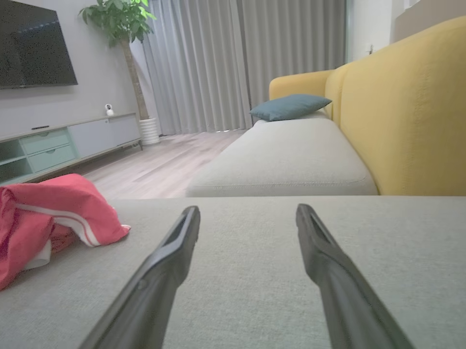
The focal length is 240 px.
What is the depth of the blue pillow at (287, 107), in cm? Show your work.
Actual size: about 51.0 cm
Opposite edges: (256, 116), (325, 98)
Size in pixels = sqrt((325 - 256)^2 + (116 - 98)^2) = 71 px
Depth = focal length * actual size / size in pixels = 240 * 51.0 / 71 = 172.4 cm
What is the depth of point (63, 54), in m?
2.377
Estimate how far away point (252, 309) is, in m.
0.233
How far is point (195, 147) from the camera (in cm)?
298.0
